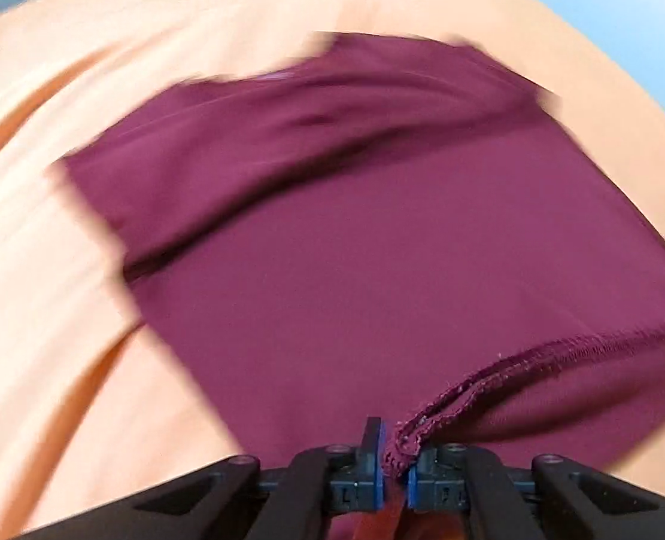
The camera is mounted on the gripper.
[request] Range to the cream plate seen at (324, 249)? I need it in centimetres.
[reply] Not in this picture
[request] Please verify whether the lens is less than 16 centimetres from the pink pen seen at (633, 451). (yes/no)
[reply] No pink pen in this image
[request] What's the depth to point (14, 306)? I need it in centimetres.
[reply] 25.1
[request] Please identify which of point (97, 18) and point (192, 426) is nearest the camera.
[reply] point (192, 426)
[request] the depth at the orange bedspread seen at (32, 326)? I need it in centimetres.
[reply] 24.1
